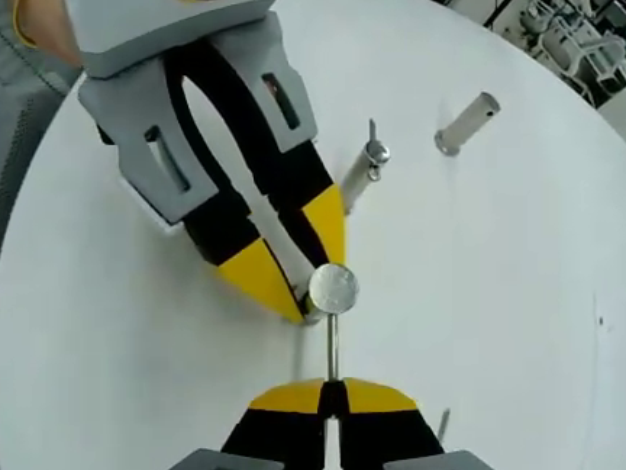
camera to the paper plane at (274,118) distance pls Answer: I don't see any paper plane in this image.
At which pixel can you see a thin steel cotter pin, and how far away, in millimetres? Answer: (332,345), 122 mm
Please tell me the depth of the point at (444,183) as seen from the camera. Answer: 226 mm.
